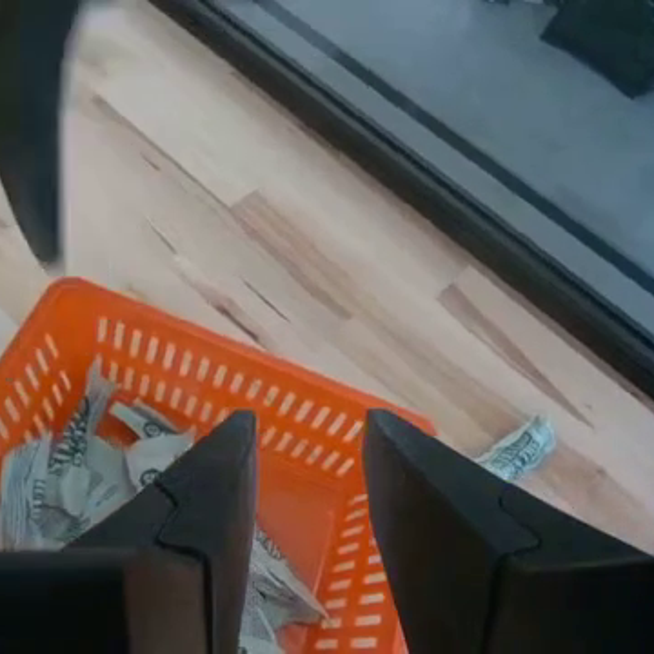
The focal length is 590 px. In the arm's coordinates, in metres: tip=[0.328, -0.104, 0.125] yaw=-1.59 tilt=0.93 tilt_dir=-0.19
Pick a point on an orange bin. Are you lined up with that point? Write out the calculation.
Orange bin: at (198, 375)
Going straight down, the gripper lands at: (200, 569)
Offset right in the picture: about -0.009 m
Offset up in the picture: about 0.065 m
Picture right, in the arm's axes = (cos(yaw), sin(yaw)) = (cos(-1.59), sin(-1.59)) = (-0.019, -1.000)
Picture up, in the arm's axes = (-sin(yaw), cos(yaw)) = (1.000, -0.019)
Move = offset right * picture right + offset up * picture up = -0.009 * (-0.019, -1.000) + 0.065 * (1.000, -0.019) = (0.065, 0.008) m
Goal = tip + move = (0.328, -0.104) + (0.065, 0.008) = (0.393, -0.096) m
Length of the move = sqrt(0.065^2 + 0.008^2) = 0.065 m
Lined up (within 0.02 m)? 0.065 >= 0.02, so no
